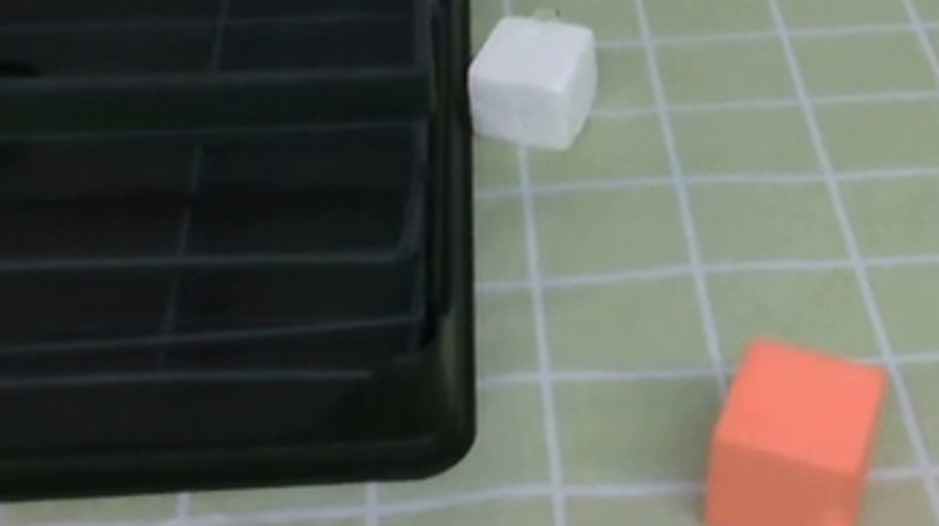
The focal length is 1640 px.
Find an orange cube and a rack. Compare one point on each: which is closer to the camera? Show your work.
Orange cube: pixel (799, 443), depth ≈ 38.5 cm
Rack: pixel (99, 180), depth ≈ 47.7 cm
Depths: 38.5 < 47.7
Closer: orange cube
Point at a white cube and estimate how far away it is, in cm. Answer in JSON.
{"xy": [533, 79], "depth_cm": 50.7}
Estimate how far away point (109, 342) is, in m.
0.410
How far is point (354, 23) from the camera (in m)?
0.529
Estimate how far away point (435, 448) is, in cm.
41.3
